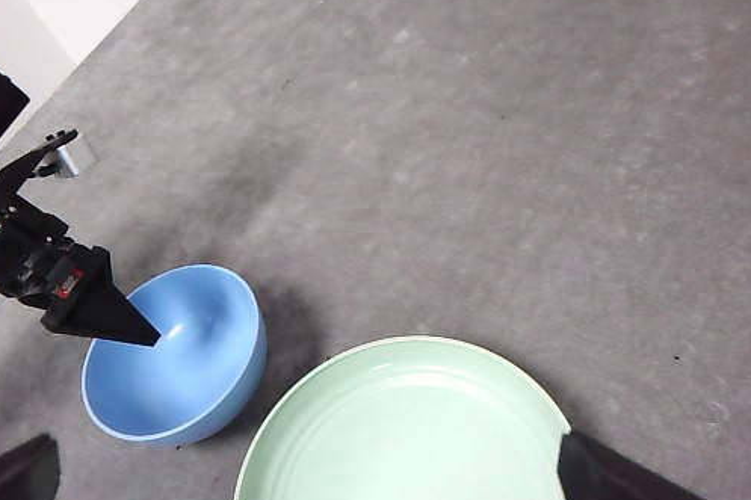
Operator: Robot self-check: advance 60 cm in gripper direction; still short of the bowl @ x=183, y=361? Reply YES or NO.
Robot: NO
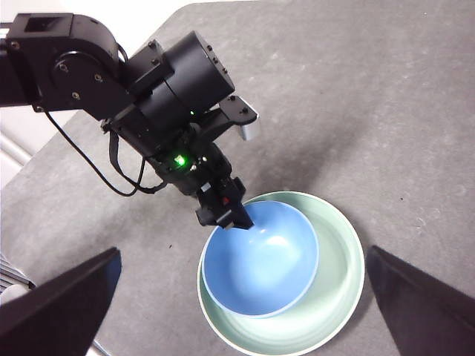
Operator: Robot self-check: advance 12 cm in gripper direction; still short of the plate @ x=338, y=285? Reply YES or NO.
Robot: YES
